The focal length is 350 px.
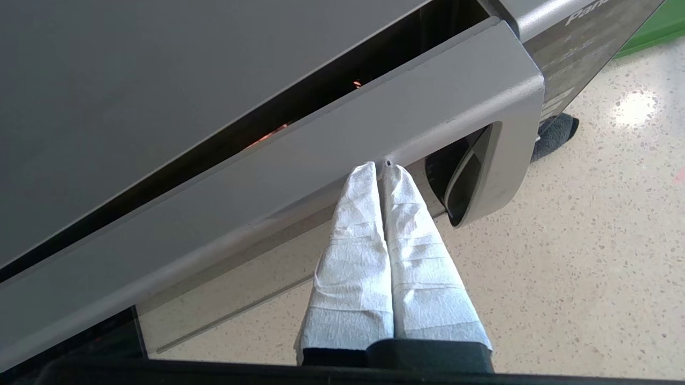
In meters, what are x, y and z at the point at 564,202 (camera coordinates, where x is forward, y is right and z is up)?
(0.355, 0.228, -0.010)

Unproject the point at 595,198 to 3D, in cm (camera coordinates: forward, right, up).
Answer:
(34.9, 25.7, -0.5)

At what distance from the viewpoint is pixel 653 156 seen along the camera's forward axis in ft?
1.135

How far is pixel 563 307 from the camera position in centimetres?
33.8

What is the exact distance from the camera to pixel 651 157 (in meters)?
0.346

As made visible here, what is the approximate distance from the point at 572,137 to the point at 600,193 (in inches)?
2.51

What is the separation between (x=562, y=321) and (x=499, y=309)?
58 mm

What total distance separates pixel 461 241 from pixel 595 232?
13.1 cm

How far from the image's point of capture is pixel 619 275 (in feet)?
1.097

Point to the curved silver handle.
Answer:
(486, 177)

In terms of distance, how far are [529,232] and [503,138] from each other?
0.853ft

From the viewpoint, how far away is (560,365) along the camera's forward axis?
13.00 inches

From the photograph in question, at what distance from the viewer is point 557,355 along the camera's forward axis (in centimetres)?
33.2

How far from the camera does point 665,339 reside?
0.322m

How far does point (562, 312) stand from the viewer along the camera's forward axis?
13.28 inches
